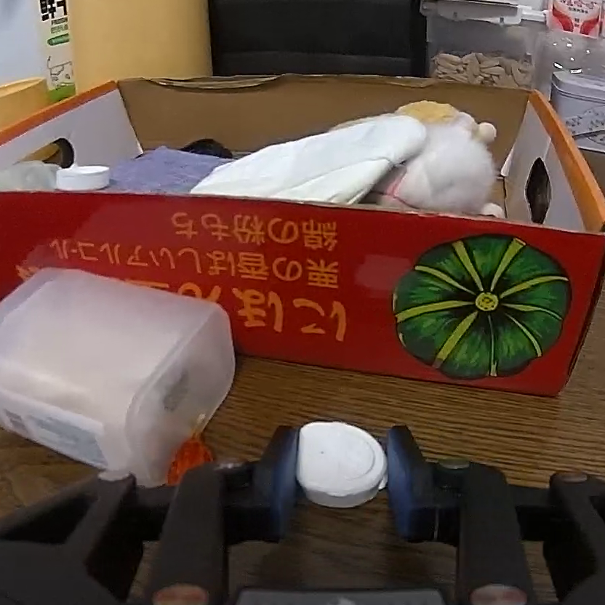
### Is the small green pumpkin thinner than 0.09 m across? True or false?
true

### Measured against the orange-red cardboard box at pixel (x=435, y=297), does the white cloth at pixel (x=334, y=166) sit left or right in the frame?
left

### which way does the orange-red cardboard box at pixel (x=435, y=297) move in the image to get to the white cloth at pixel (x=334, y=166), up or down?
up

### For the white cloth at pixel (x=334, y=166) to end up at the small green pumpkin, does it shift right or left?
right

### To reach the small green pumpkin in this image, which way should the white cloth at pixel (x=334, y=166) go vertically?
down

